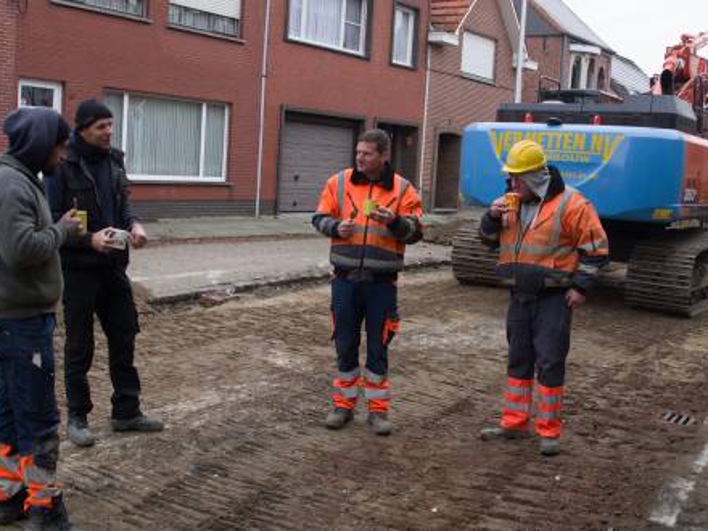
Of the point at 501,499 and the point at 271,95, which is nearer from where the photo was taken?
the point at 501,499

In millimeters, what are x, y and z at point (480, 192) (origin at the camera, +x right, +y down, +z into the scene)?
(1441, -835, 10853)

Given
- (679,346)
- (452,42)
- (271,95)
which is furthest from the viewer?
(452,42)

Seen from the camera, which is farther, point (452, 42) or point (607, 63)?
point (607, 63)

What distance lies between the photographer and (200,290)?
410 inches

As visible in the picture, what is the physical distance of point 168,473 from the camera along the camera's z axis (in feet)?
16.6

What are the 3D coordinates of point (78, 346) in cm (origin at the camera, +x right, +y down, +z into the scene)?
(-157, 46, 551)

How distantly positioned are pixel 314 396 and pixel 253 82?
13.0 m

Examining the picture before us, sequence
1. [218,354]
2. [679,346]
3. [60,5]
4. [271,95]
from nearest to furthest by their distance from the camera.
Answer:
[218,354], [679,346], [60,5], [271,95]

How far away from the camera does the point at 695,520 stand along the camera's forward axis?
184 inches

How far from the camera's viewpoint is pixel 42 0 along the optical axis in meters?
15.0

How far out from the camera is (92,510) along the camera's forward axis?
4.56 m

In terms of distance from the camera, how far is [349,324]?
6058 mm

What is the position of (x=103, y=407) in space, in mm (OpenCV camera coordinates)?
(-1596, 910, 6185)

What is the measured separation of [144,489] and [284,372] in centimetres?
258

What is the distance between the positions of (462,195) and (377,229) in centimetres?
538

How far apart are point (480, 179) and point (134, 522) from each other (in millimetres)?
7195

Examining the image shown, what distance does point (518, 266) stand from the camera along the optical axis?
5.93m

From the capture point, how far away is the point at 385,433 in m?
5.91

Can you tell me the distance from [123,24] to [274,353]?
10038 millimetres

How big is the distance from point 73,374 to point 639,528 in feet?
10.5

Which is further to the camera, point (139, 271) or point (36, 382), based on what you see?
point (139, 271)

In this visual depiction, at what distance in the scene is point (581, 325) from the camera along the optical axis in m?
10.2
